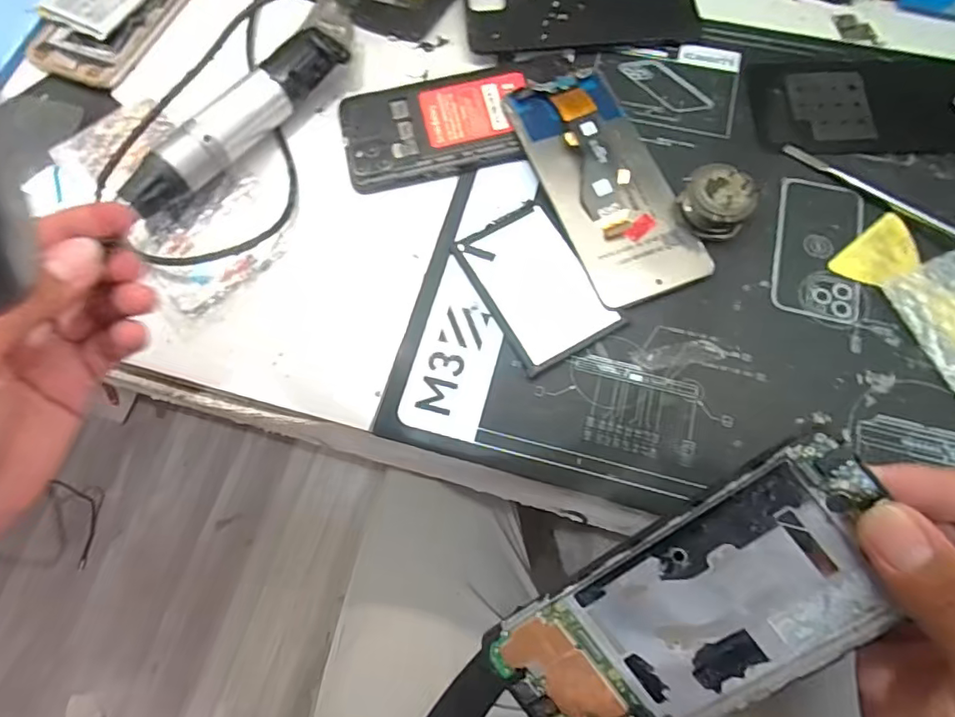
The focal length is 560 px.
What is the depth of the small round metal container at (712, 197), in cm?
31.8
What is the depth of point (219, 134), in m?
0.33
